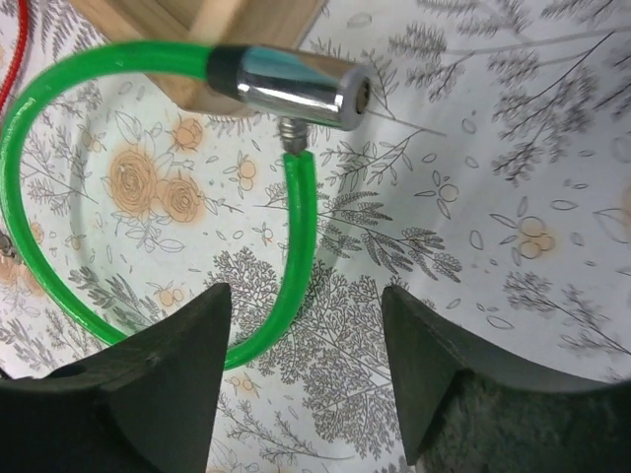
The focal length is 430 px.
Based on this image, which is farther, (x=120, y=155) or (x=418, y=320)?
(x=120, y=155)

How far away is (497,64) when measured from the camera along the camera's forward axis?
17.4cm

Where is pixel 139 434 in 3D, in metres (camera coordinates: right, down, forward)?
(-0.029, 0.033, 0.069)

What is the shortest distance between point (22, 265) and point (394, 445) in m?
0.32

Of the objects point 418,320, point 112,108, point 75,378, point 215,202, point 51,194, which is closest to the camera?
point 75,378

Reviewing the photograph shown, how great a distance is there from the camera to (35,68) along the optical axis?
0.950 feet

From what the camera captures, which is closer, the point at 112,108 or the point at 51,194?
the point at 112,108

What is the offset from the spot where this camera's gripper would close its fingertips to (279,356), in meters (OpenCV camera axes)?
(-0.018, 0.049, 0.096)

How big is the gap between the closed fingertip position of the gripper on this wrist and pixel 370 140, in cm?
8.8

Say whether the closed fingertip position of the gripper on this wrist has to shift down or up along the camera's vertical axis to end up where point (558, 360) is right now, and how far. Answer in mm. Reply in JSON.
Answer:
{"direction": "down", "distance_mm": 33}

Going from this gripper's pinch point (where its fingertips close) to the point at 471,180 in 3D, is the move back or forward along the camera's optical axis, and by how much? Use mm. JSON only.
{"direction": "forward", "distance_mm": 36}

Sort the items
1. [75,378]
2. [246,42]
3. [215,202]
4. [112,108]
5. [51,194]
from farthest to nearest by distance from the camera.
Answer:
[51,194], [112,108], [215,202], [246,42], [75,378]

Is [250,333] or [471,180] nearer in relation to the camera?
[471,180]

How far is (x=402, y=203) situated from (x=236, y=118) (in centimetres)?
10.0

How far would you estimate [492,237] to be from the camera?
18.6cm

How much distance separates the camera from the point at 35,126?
30.0 centimetres

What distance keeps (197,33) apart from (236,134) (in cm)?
6.9

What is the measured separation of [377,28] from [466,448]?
0.578 ft

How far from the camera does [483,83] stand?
0.18m

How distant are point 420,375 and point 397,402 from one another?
1.27 inches

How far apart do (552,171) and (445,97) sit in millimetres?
54

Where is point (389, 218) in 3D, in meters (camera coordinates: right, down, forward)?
(0.035, -0.009, 0.204)

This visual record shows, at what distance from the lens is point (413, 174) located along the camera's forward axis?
0.20 m

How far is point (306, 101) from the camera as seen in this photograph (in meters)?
0.13

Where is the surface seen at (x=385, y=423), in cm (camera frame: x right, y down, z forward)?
(3.7, 9.8, 22.3)

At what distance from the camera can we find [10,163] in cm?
23.7

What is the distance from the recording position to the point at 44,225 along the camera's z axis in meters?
0.32
